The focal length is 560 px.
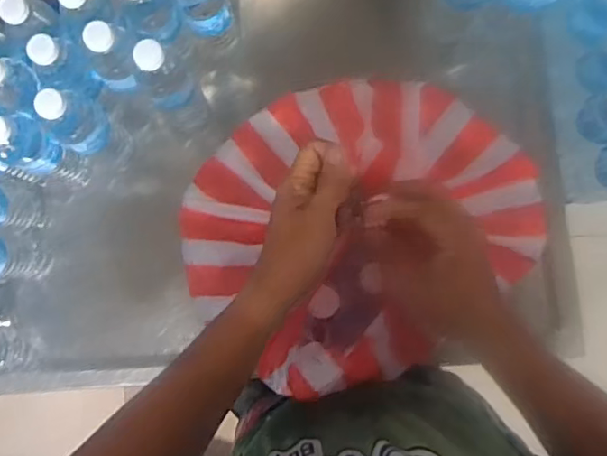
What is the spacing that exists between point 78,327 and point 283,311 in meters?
0.423

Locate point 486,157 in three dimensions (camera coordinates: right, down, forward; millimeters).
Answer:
(174, -67, 544)

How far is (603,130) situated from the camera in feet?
2.209

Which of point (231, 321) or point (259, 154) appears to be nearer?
point (231, 321)

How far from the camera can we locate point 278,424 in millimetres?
509

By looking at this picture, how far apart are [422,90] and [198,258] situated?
0.271 m

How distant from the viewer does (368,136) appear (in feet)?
1.656

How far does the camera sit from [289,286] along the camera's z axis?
0.445m

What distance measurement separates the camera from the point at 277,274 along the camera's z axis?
44.0 cm

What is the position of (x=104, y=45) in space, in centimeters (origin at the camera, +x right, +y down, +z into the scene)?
(-21.3, -19.5, 58.0)

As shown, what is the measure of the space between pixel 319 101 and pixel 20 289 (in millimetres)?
519

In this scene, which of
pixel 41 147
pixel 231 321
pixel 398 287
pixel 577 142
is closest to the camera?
pixel 231 321

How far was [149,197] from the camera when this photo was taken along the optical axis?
0.753 meters

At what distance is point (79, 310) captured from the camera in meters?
0.749

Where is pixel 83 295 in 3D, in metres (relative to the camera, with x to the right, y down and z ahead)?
(-0.303, 0.093, 0.748)

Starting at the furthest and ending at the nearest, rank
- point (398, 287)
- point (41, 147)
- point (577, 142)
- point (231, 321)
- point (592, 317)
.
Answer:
point (592, 317)
point (577, 142)
point (41, 147)
point (398, 287)
point (231, 321)

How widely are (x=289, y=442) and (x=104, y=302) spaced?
1.276 feet

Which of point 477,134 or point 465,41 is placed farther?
point 465,41

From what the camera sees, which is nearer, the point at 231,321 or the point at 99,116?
the point at 231,321

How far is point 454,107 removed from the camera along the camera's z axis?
21.45 inches

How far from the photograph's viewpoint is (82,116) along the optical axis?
0.642 meters

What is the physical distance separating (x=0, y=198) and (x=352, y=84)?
44.0cm

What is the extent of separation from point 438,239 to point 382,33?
54.1 centimetres
